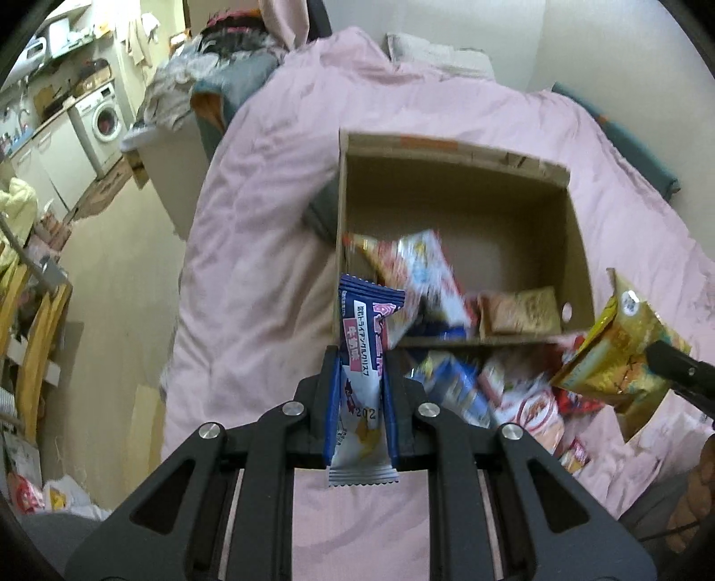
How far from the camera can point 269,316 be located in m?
0.301

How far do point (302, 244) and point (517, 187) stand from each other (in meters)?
0.283

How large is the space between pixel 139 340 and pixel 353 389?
1071mm

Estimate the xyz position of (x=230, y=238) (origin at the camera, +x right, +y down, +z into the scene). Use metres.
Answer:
(-0.179, -0.068, 0.351)

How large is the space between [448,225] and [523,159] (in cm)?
19.2

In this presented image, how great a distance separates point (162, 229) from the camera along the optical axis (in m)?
1.063

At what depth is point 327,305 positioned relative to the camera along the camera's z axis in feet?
1.031

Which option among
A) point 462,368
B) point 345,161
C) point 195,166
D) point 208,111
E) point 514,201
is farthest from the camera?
point 195,166

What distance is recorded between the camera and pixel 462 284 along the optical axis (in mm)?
318

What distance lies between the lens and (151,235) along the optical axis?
1.047 m

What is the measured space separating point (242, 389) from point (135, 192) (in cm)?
182.3

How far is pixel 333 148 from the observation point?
46.3 cm

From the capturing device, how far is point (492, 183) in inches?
10.85

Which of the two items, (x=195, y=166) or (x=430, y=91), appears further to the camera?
(x=430, y=91)

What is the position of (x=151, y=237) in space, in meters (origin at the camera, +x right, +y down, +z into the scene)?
(-1.008, -0.245, 1.044)

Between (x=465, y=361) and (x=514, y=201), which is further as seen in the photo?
(x=514, y=201)

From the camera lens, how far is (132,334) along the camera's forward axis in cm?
78.2

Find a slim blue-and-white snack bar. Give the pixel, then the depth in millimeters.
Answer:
(364,358), 103 millimeters
